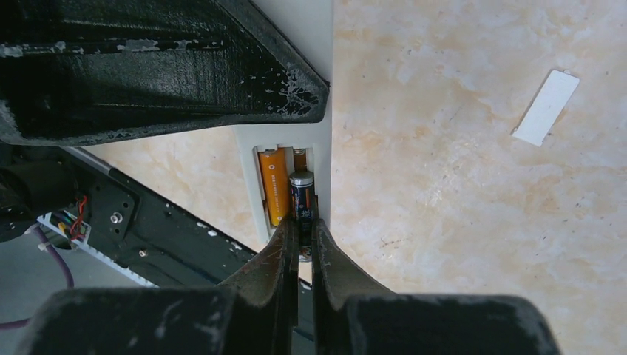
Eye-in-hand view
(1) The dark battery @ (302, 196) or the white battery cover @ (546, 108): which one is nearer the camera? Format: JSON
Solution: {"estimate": "dark battery"}
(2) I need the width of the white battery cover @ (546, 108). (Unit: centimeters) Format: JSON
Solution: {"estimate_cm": 2.5}
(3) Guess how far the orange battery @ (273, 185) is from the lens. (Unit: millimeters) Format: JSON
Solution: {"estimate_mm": 127}
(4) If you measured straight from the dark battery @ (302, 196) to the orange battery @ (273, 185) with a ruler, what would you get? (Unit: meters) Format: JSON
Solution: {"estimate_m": 0.012}
